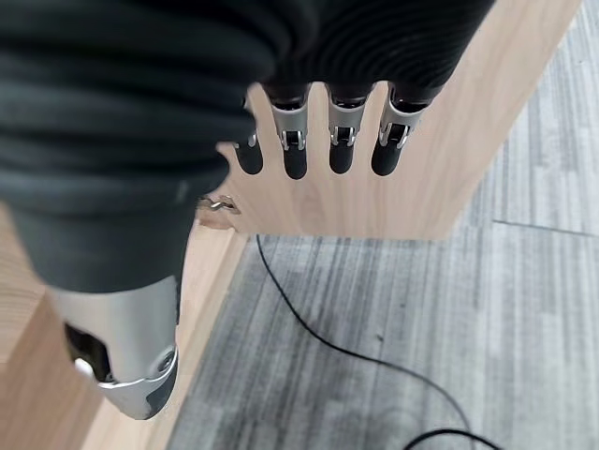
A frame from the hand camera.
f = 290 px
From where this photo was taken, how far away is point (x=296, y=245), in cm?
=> 64.3 cm
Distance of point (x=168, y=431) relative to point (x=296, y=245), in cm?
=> 41.0 cm
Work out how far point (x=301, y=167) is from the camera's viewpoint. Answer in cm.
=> 20.2 cm
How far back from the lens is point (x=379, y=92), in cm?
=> 29.3 cm
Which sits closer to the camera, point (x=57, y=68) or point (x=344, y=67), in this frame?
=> point (x=57, y=68)
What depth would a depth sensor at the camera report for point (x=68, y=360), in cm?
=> 53.4 cm
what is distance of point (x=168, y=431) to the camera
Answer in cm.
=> 50.5 cm
